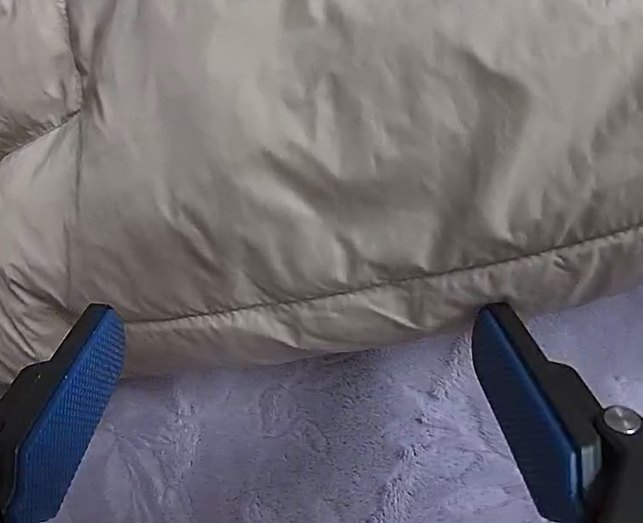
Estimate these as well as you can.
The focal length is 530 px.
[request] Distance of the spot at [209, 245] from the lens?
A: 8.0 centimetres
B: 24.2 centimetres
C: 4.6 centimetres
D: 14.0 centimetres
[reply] D
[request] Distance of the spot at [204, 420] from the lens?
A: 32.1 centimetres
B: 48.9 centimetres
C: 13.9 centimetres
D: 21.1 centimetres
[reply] D
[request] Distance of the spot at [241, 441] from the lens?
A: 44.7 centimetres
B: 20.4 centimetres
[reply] B
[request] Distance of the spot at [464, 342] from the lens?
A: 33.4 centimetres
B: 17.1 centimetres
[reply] B
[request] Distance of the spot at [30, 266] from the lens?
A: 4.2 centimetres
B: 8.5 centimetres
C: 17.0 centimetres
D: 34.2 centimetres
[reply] C
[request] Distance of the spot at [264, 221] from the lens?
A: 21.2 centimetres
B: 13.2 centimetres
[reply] B
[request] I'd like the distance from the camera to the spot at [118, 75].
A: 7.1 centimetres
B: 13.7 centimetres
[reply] B
